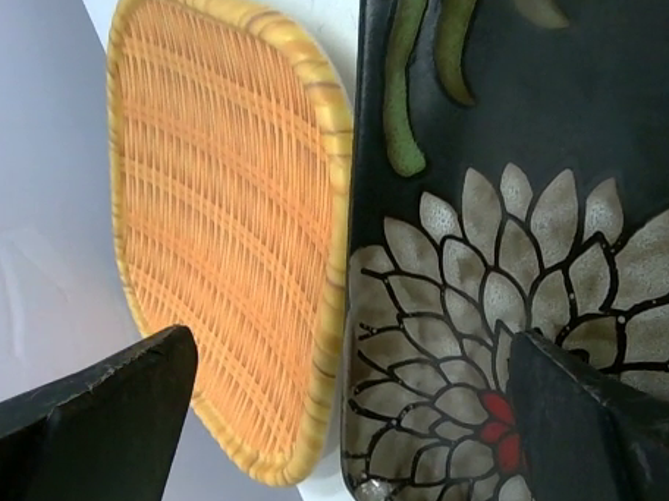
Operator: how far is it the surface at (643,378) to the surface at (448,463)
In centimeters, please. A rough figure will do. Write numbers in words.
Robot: seven centimetres
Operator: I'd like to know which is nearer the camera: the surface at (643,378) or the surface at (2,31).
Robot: the surface at (643,378)
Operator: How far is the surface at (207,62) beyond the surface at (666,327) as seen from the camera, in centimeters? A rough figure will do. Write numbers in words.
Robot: eleven centimetres
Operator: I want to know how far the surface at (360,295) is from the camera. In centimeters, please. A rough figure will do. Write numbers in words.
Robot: seventeen centimetres
